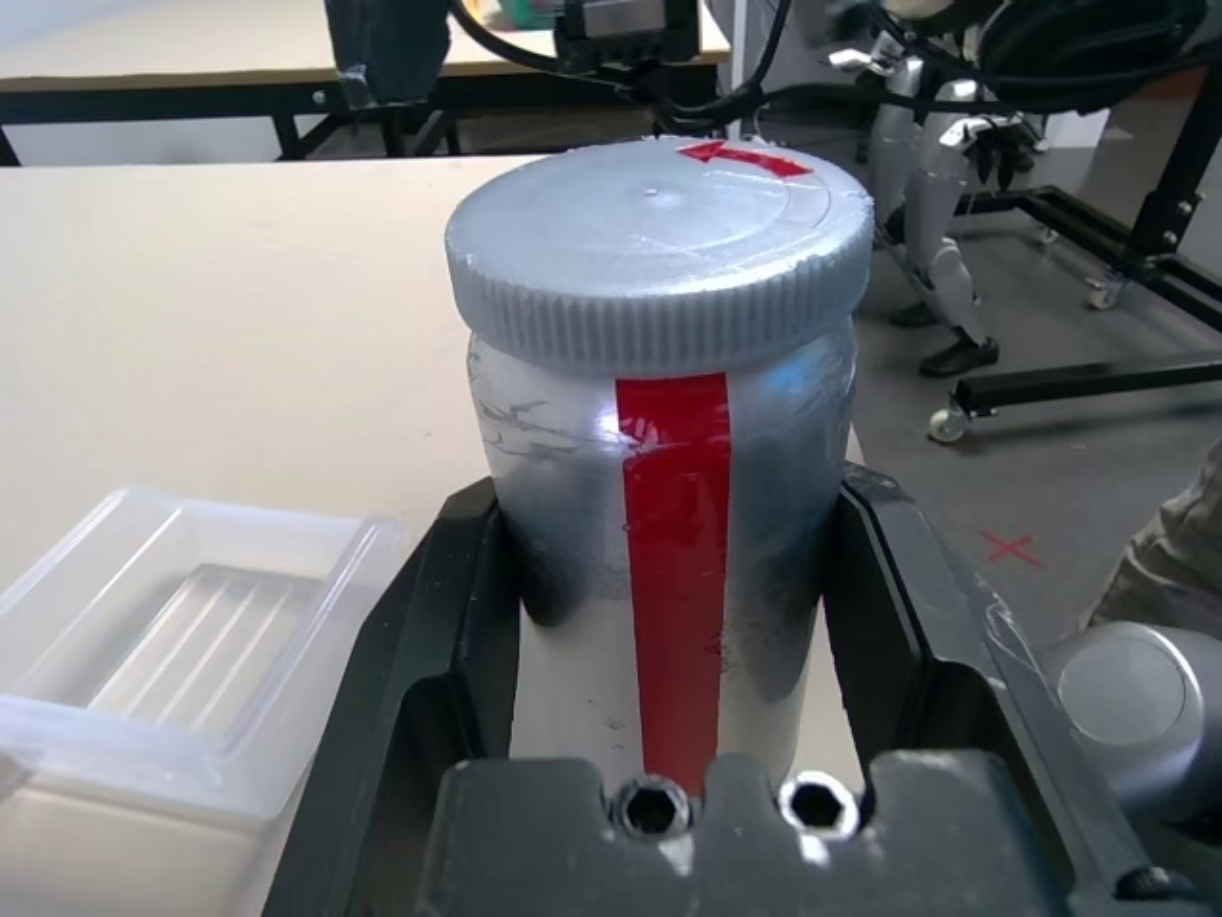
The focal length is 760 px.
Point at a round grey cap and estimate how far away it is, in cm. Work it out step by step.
Position in the image: (669, 256)
Edge pixels: (449, 256), (869, 256)
Size in pixels = 869 − 449 = 420 px
Physical size ≈ 4.6 cm
Distance = focal length × physical size ÷ size in pixels = 760 × 4.6 ÷ 420 = 8.3 cm
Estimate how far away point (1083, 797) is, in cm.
6.5
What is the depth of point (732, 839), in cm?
6.0
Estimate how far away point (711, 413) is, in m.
0.081
